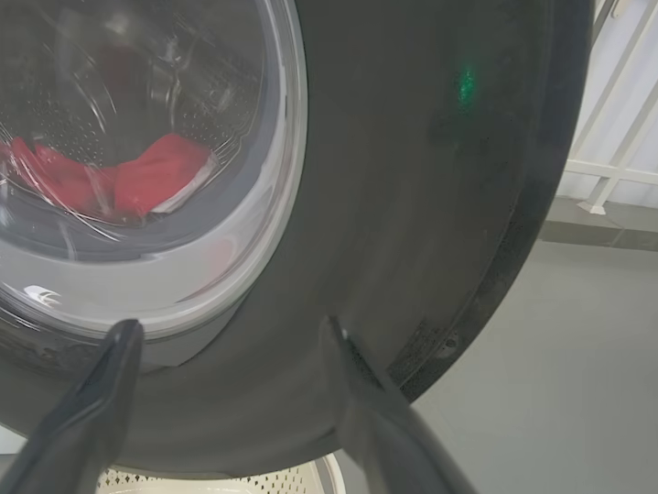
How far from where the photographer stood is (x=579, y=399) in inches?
40.10

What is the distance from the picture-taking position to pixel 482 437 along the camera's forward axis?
2.668ft

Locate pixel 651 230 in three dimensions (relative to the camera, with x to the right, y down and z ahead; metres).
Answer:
(1.040, -0.046, 1.691)

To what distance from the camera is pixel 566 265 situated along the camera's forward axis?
1.532 m

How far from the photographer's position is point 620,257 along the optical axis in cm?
168.8

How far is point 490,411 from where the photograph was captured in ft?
2.900

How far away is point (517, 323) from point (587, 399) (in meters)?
0.236

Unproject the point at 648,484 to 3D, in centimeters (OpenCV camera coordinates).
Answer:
(56.5, 42.4, 86.5)

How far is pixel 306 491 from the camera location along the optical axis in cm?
50.2

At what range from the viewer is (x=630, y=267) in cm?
165.1

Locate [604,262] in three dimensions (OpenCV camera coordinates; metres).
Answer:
(0.865, 0.057, 1.619)

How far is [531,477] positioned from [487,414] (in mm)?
126

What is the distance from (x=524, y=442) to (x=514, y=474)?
92 millimetres

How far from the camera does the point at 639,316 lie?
1451 mm

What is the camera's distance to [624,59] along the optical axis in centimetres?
148.6
